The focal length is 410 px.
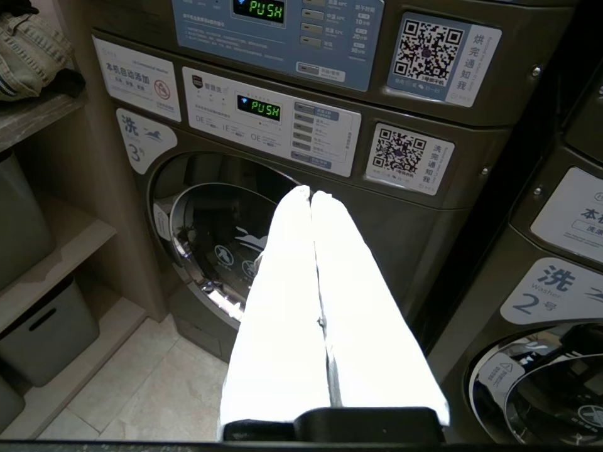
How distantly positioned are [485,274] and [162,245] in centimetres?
71.8

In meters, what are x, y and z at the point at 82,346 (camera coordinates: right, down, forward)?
(-0.698, 0.385, 1.252)

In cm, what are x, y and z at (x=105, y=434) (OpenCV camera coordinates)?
(-56.8, 60.4, 114.1)

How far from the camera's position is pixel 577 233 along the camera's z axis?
52.1 cm

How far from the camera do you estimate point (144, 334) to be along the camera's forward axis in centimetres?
136.0

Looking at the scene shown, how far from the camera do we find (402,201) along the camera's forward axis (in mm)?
614

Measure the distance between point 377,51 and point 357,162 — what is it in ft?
0.520

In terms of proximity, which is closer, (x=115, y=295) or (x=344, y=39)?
(x=344, y=39)

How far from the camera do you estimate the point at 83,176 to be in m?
0.997

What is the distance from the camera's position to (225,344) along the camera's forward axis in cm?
120.0

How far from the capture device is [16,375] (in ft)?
3.765

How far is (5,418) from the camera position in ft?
3.542

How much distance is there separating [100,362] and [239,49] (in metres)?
1.131

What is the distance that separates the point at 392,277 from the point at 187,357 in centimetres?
87.5

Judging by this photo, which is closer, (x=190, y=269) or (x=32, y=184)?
(x=190, y=269)

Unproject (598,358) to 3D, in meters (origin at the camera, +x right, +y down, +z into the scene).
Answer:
(0.435, 0.195, 0.632)

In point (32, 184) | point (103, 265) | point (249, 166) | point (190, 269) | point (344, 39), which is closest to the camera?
point (344, 39)

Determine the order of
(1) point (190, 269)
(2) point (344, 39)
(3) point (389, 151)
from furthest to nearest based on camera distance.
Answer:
(1) point (190, 269), (3) point (389, 151), (2) point (344, 39)

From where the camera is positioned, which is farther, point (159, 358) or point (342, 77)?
point (159, 358)

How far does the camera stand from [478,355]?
2.467 ft

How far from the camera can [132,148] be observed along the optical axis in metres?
0.812

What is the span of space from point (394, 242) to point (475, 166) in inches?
7.10

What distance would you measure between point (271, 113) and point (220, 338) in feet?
2.636
